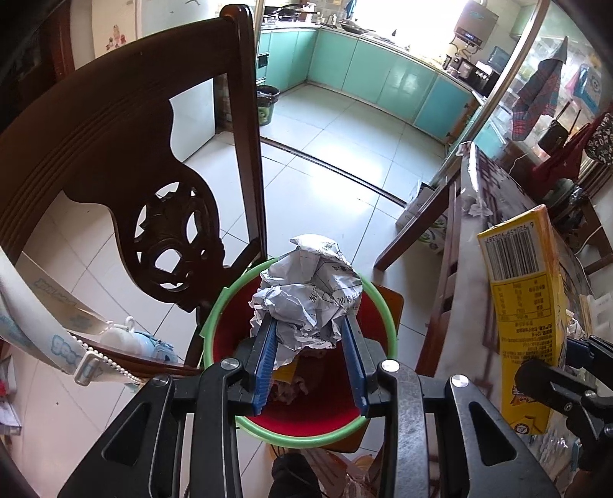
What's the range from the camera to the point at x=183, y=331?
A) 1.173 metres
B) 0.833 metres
B)

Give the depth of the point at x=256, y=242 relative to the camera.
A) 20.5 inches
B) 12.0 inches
A)

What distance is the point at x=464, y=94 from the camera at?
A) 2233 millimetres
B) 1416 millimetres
B)

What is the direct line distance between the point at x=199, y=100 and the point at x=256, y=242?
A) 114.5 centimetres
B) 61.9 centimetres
A)

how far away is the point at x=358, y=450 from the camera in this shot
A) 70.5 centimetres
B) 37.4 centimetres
A)

